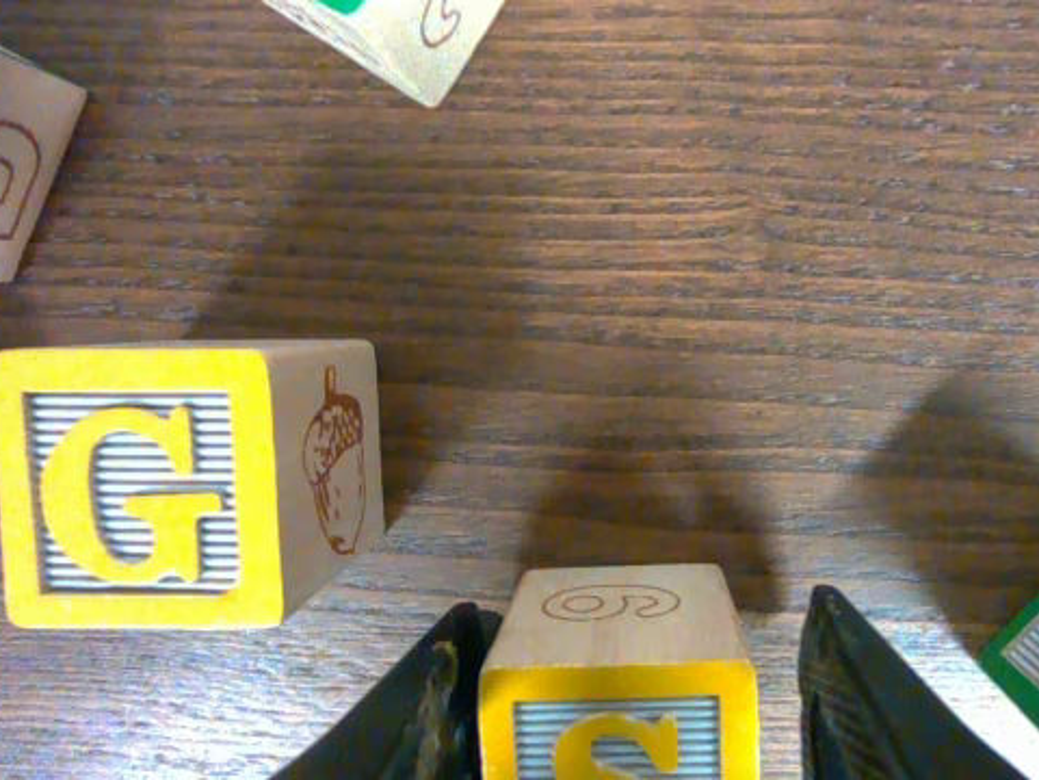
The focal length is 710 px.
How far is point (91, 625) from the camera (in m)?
0.078
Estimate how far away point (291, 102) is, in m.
0.105
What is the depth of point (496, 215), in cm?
10.6
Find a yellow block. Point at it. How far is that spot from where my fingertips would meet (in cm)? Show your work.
Where the fingertips would meet: at (618, 642), depth ≈ 9.5 cm
Yellow block: at (189, 453), depth ≈ 7.6 cm
Forward = object depth − fingertip depth = 7.6 − 9.5 = -1.9 cm
Right of the fingertips ≈ -4.7 cm
Down from the fingertips ≈ -2.7 cm
Straight-line distance = √(forward² + right² + down²) = √((-1.9)² + (-4.7)² + (-2.7)²) = 5.7 cm
